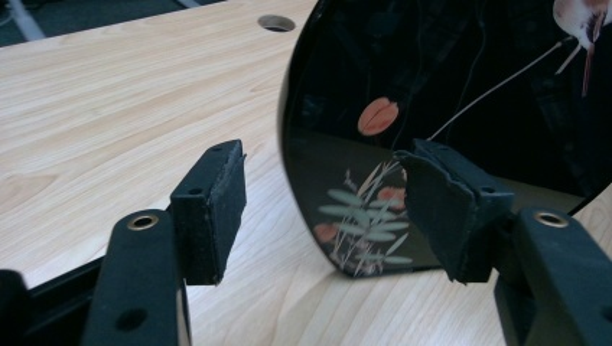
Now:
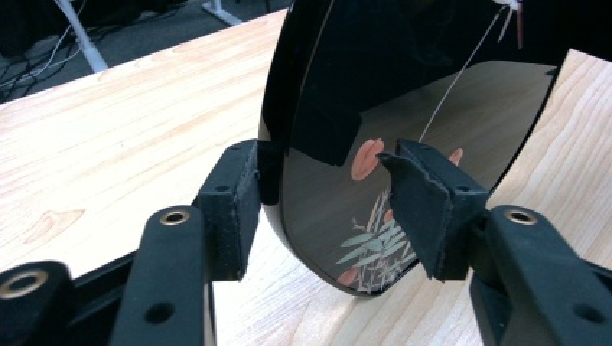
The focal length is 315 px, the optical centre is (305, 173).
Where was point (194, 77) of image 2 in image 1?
[170, 50]
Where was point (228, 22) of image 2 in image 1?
[185, 5]
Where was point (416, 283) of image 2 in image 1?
hidden
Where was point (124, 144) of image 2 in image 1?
[98, 112]
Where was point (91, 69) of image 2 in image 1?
[26, 41]
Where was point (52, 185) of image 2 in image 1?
[15, 149]
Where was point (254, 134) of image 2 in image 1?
[236, 111]
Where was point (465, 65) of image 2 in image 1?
moved
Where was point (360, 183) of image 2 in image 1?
[364, 143]
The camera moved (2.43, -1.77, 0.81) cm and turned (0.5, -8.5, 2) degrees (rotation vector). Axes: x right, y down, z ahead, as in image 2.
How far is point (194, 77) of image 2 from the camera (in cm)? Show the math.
Match in image 1: (170, 50)
Lens distortion: small
Corrected for the turn = (170, 50) rotated by (-0.5, 8.5, -2) degrees = (219, 63)
Shift in x = 219 - 194 = 25 px
Pixels from centre = 219 - 305 = -86 px
Depth = (focal length × move right - pixels from centre × move ahead) / shift = (315 × 2.43 - (-86) × 0.81) / 25 = (765.45 - (-69.66)) / 25 = 835.11 / 25 = 33.4 cm
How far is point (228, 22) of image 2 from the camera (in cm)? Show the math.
Match in image 1: (185, 5)
Lens distortion: small
Corrected for the turn = (185, 5) rotated by (-0.5, 8.5, -2) degrees = (231, 19)
Shift in x = 231 - 228 = 3 px, too small to triangulate
Depth ≈ 181.7 cm
